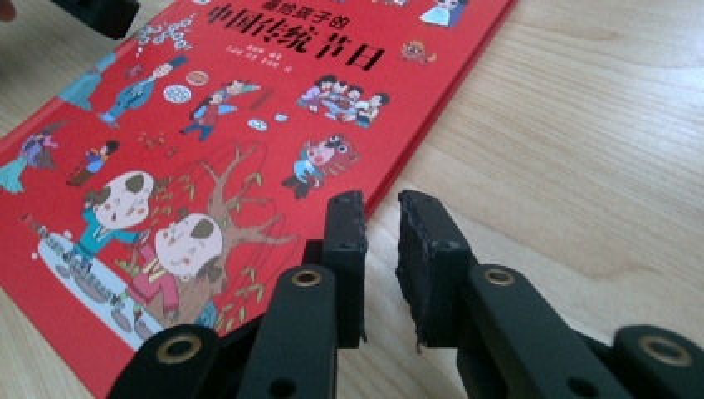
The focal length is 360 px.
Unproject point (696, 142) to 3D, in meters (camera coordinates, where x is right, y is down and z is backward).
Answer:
(0.121, -0.020, -0.126)

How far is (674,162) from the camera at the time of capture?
124 millimetres

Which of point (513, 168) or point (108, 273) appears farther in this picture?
point (513, 168)

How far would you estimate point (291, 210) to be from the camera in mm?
112

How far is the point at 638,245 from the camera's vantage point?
4.40 inches

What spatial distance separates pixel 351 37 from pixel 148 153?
0.340 feet

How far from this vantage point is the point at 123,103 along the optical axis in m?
0.172

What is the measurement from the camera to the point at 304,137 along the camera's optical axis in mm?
134

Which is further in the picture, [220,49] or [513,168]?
[220,49]

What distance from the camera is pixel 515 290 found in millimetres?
65

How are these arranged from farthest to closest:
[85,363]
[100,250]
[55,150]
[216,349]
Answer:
[55,150] → [100,250] → [85,363] → [216,349]

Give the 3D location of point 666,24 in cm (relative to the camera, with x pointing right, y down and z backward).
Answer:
(13.7, -7.6, -15.6)

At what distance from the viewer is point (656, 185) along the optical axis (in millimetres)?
121

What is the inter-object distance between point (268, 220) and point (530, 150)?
9.9cm

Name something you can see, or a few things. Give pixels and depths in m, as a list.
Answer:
- cover [249,107]: 0.155 m

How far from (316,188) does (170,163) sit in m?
0.065

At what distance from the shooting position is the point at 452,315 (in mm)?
72

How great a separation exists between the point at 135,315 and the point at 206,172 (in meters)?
0.054
